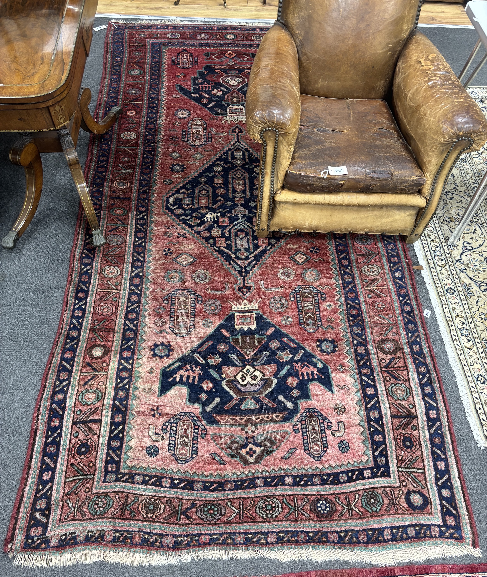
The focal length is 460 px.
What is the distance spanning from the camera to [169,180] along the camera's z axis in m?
2.73

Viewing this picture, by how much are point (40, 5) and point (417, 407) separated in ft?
8.48

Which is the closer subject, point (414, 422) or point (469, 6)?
point (414, 422)

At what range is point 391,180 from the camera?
2160 mm

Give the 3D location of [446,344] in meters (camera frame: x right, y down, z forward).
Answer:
(0.96, 0.27, 2.19)

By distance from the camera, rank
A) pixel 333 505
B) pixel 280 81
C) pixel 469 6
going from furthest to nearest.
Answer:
pixel 469 6 > pixel 280 81 > pixel 333 505

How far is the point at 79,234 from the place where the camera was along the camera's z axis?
2.47 meters

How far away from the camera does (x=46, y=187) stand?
2674 millimetres

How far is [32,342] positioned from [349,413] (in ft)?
4.75

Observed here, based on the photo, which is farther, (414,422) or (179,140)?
(179,140)

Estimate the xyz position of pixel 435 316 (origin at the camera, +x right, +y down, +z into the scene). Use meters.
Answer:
(0.95, 0.14, 2.28)

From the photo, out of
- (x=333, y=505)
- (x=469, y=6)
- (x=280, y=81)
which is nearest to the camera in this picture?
(x=333, y=505)

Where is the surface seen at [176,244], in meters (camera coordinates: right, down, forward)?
(-0.36, -0.23, 2.46)

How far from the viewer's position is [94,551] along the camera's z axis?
5.32 ft

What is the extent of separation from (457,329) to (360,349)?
51 centimetres

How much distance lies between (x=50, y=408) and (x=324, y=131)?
181cm

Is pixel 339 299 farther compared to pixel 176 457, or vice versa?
pixel 339 299

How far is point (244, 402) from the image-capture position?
1.97m

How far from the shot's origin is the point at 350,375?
6.77 feet

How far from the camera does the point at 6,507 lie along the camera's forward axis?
1700 millimetres

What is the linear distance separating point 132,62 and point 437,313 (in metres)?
2.76

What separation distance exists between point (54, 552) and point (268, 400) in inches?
37.7

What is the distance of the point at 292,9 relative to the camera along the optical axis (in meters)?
2.42
